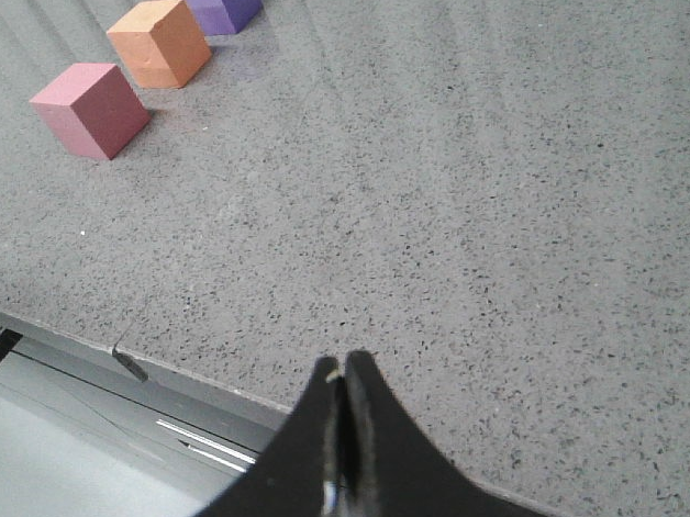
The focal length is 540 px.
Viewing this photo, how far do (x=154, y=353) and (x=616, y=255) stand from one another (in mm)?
261

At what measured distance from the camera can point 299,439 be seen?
81 mm

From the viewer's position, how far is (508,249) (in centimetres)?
30.1

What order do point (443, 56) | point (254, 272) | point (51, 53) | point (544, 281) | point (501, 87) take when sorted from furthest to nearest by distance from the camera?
point (51, 53)
point (443, 56)
point (501, 87)
point (254, 272)
point (544, 281)

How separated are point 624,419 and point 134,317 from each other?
27.6cm

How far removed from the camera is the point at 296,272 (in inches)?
13.07

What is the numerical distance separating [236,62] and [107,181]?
18.0cm

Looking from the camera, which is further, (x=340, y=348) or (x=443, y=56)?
(x=443, y=56)

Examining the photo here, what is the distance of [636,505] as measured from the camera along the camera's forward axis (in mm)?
208

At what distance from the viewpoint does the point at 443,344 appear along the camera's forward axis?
0.273m

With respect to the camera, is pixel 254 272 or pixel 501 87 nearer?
pixel 254 272

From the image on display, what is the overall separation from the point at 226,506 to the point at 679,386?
0.228 meters

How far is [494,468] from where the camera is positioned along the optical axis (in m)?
0.230

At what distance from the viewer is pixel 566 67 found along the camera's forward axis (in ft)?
1.280

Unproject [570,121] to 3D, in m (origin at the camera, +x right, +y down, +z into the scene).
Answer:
(0.146, -0.089, 0.353)

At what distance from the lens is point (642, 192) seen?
0.988 feet

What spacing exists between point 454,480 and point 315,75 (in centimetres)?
45.4

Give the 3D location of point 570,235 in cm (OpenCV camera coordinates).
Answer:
(12.2, -1.3, 29.5)

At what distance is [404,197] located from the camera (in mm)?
349

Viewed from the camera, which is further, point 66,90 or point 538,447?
point 66,90

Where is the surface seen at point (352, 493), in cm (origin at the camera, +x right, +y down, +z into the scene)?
(0.1, 4.1, 9.6)

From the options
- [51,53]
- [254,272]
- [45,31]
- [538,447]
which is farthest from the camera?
[45,31]

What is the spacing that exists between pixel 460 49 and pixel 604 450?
0.331m
